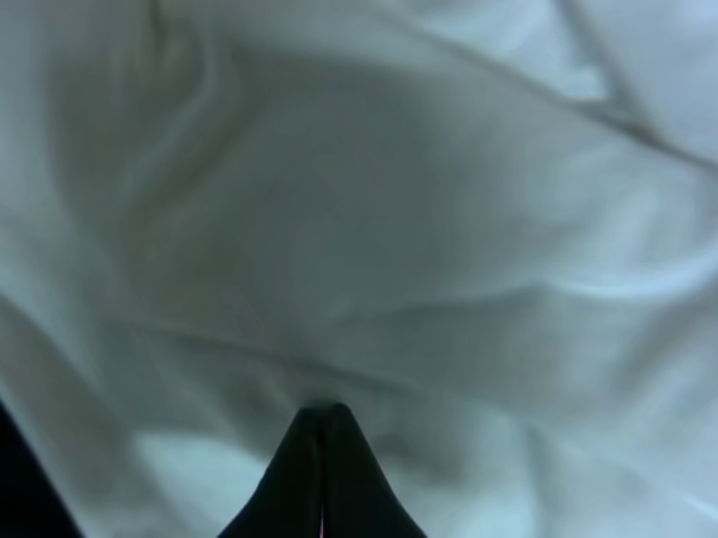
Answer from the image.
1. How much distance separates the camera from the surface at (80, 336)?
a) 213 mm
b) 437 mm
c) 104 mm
c)
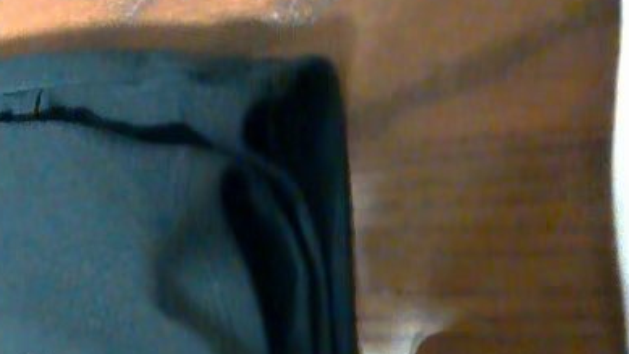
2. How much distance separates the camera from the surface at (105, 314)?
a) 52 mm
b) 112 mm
b)
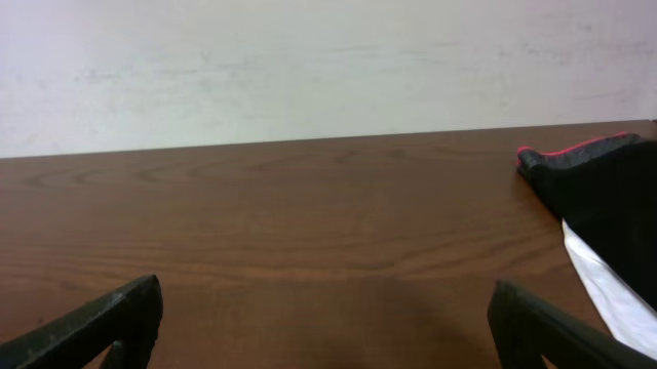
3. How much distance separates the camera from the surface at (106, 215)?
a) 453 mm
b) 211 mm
a)
